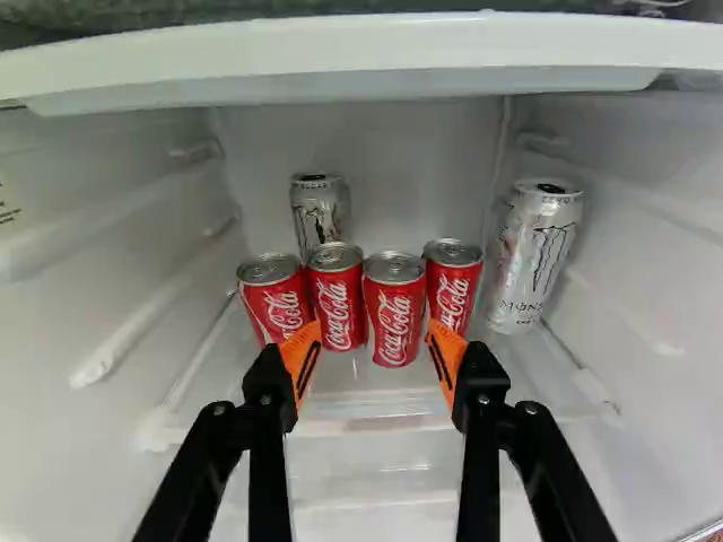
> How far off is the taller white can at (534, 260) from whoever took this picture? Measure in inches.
It's roughly 9.4 in from the lens.
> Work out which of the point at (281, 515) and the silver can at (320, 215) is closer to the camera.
The point at (281, 515) is nearer.
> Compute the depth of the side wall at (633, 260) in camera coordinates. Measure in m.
Its depth is about 0.201 m.
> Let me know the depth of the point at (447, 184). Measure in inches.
Looks like 15.0 in.
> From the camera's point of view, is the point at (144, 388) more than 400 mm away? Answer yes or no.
No.
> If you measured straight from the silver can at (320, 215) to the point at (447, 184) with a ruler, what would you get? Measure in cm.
20.2 cm
